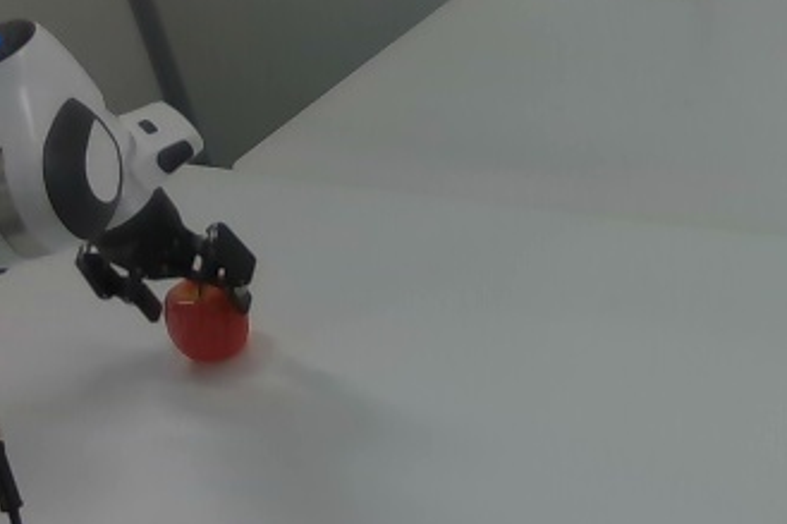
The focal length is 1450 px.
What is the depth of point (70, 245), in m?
1.09
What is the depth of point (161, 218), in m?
1.24
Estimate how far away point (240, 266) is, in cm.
130.5
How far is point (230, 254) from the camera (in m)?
1.28
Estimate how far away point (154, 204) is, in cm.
123.3
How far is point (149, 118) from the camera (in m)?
1.23
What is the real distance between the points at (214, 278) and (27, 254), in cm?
23.3
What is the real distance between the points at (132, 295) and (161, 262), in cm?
7.4
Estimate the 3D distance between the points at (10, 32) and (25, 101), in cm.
6.7
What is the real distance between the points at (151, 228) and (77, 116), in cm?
15.8
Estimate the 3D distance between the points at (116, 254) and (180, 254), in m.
0.06
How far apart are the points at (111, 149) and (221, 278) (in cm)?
21.2
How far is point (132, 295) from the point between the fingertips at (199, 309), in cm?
6.3
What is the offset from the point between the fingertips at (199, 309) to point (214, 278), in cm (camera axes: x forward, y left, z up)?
-6.2, -2.9, 2.9
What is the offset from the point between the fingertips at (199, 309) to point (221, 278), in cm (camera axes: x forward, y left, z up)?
-5.9, -3.4, 2.9
